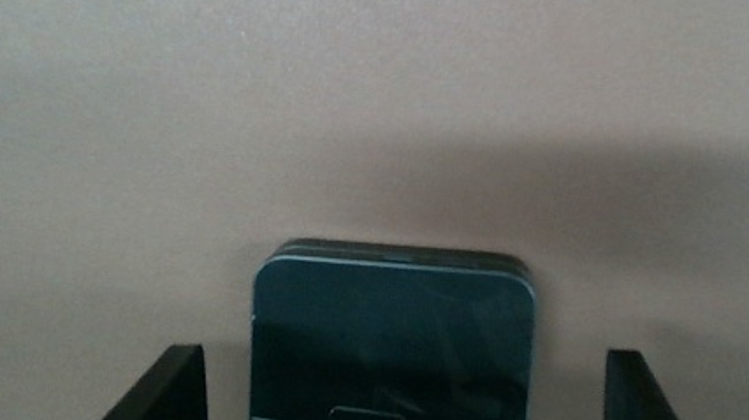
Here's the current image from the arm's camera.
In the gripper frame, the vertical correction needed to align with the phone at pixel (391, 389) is 0.9 cm down.
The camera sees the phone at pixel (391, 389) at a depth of 17.1 cm.
